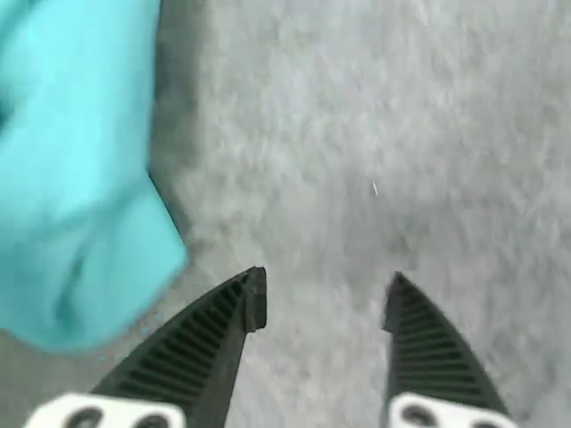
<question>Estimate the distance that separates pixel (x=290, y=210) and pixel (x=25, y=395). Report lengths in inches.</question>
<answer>Around 6.4 in.</answer>
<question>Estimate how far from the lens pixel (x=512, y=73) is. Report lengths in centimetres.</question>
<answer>Around 17.5 cm.</answer>
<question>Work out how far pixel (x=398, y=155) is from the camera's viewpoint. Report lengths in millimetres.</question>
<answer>Around 181 mm.</answer>
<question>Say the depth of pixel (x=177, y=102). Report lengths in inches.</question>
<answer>Around 6.7 in.</answer>
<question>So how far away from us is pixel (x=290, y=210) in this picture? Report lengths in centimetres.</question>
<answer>Around 18.4 cm.</answer>
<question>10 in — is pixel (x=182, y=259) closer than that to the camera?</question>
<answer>Yes.</answer>
